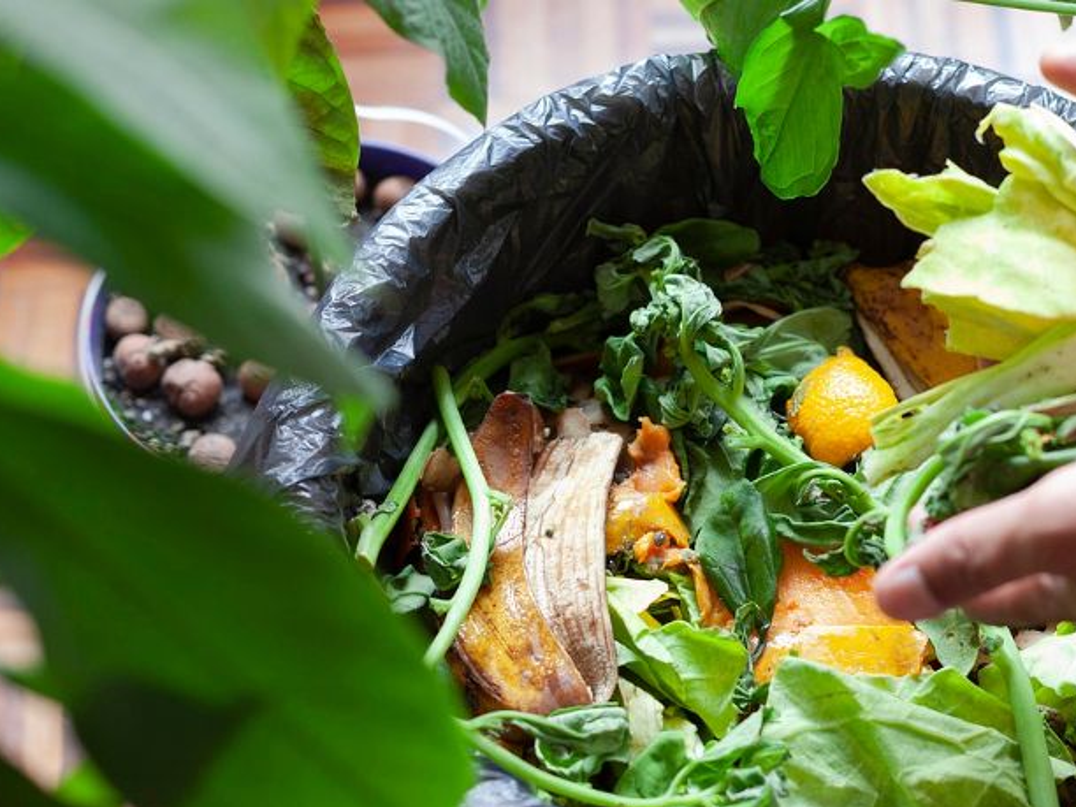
Give me the depth of the green stem at x=479, y=521. Answer in centimeters. Return JSON.
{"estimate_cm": 99.5}
What's the camera's distance to the yellow lemon in centimeters? Return JSON.
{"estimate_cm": 105.0}
the depth at the green leafy vegetable at x=1036, y=236 in centimeters? Return JSON.
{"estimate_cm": 89.8}
What distance separates the spot at pixel x=758, y=88 from the camera in centimeters? Return JSON.
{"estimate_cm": 99.7}
how far is it the yellow lemon at x=837, y=408 to the green stem at x=479, y=521
Answer in centimeters. Return JSON.
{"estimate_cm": 16.5}
Please compute the straight-line distance between the spot at pixel x=632, y=558 and the green leafy vegetable at x=1036, y=236. Answer in centimeters. Return JSON.
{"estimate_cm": 23.8}
